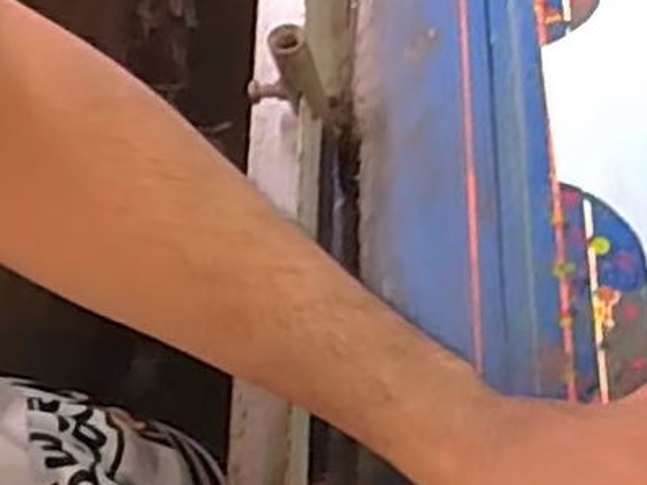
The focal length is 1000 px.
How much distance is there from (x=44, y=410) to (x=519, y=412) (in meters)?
0.246

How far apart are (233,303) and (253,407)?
0.138 meters

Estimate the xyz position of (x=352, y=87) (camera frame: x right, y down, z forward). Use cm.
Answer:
(1.8, -9.2, 59.5)

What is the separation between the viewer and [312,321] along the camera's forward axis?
39.0cm

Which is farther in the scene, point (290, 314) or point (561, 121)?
point (561, 121)

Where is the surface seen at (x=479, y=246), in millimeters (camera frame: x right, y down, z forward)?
(84, 2, 535)

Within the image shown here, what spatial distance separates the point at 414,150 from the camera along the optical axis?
574mm

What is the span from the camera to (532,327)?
0.507m

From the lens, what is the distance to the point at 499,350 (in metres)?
0.507

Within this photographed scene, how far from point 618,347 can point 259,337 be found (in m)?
0.202

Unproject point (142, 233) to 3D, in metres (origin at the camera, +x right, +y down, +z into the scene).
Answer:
(-0.065, -0.003, 0.372)

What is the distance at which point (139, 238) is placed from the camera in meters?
0.373

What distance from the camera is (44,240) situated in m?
0.378

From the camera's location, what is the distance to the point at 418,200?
56.1 centimetres

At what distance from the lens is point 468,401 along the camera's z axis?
407 mm

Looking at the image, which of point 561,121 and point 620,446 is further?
point 561,121

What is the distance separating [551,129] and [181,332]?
0.259 meters

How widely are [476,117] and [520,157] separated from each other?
0.035m

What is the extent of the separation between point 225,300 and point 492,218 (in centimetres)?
20.6

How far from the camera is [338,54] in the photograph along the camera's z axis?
60.5 centimetres
